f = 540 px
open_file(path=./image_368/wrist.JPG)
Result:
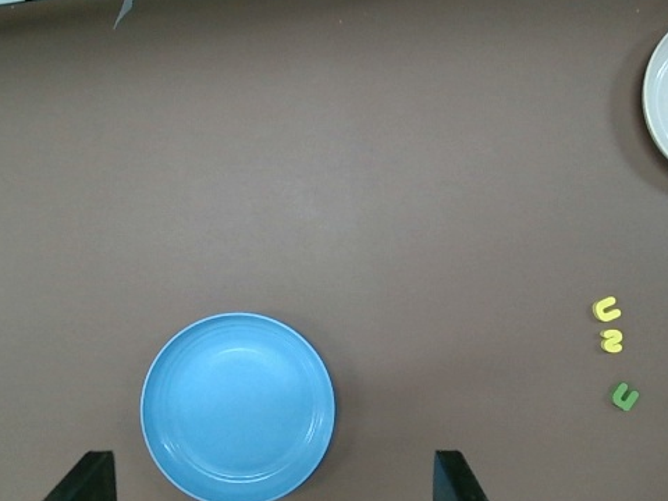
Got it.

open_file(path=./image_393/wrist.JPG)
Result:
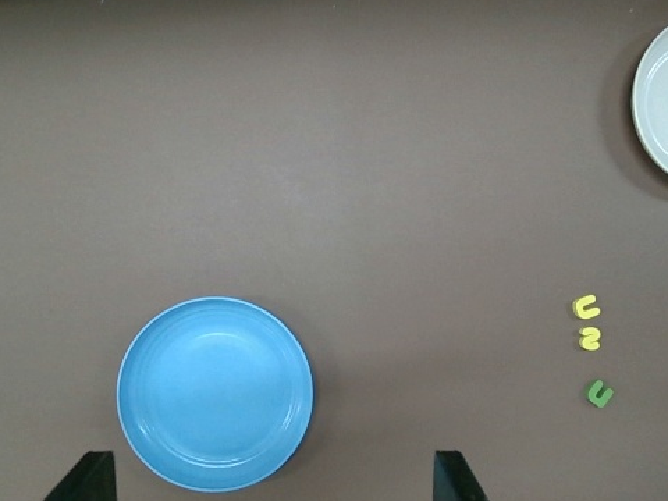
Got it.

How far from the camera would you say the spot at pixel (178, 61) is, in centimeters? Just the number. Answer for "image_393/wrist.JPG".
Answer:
56.7
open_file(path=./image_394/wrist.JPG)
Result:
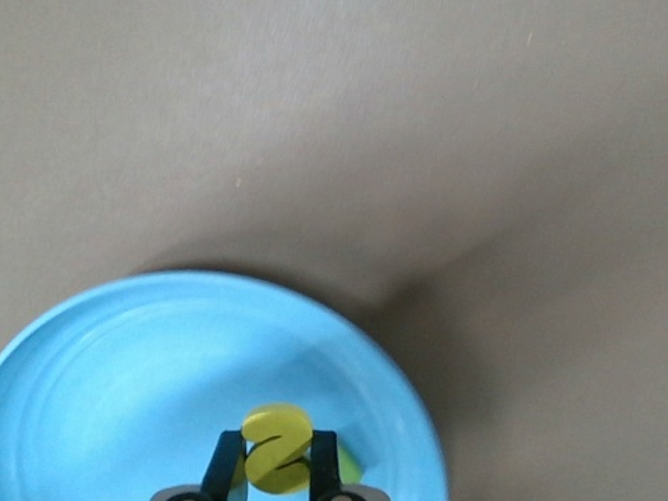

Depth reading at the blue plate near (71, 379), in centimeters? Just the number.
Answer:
22.2
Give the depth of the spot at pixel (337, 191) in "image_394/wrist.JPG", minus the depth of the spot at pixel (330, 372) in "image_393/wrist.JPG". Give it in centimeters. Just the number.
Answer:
-35.9
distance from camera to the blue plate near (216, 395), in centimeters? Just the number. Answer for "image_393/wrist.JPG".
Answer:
55.6
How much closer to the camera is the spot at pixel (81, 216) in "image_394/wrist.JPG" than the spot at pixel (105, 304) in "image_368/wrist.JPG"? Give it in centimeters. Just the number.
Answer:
35.1
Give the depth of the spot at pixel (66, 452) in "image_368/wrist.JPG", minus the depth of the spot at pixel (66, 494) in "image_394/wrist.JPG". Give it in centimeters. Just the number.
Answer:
32.0
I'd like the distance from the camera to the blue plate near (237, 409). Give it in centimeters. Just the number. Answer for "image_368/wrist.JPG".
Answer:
56.0
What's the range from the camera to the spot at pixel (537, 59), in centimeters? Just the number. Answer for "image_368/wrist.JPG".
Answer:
59.8
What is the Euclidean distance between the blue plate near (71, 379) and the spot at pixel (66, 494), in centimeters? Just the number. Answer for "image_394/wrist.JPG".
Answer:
5.7
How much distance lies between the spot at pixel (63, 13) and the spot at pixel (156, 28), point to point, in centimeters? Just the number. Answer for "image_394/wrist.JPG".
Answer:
3.5
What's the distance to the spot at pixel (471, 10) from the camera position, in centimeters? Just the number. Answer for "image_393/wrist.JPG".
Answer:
59.2
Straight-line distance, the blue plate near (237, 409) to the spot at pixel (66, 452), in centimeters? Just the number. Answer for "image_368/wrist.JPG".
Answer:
18.9
